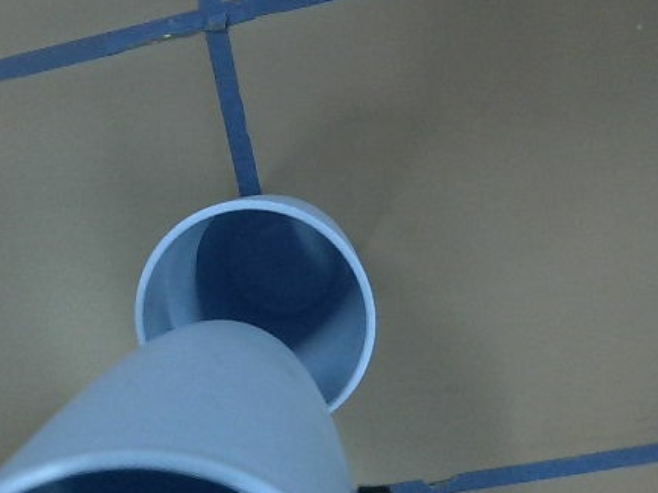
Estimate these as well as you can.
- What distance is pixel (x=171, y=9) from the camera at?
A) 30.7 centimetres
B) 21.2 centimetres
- A) 30.7 centimetres
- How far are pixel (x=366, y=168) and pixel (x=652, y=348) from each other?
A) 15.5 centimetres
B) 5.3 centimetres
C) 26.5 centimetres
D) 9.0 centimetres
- A) 15.5 centimetres
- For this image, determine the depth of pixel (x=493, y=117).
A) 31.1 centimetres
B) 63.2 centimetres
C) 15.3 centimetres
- A) 31.1 centimetres
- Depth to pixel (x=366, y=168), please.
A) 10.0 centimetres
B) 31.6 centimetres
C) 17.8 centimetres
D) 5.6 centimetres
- B) 31.6 centimetres
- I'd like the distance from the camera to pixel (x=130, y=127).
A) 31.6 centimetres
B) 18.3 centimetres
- A) 31.6 centimetres
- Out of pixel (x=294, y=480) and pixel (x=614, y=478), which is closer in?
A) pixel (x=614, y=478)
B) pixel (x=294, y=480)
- B) pixel (x=294, y=480)
